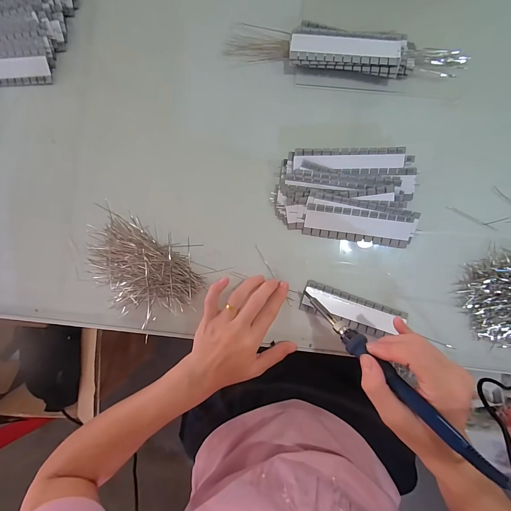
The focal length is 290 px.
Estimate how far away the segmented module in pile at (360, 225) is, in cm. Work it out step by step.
Edges: (304, 220), (415, 230)
True span ≈ 13.5 cm
Apparent span = √((415 − 304)² + (230 − 220)²) = 111 px
Distance from the camera = focal length × true span ÷ apparent span = 290 × 13.5 ÷ 111 = 35.3 cm
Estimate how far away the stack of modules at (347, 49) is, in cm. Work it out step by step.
Edges: (232, 35), (466, 64)
True span ≈ 29.1 cm
Apparent span = √((466 − 232)² + (64 − 35)²) = 236 px
Distance from the camera = focal length × true span ÷ apparent span = 290 × 29.1 ÷ 236 = 35.8 cm
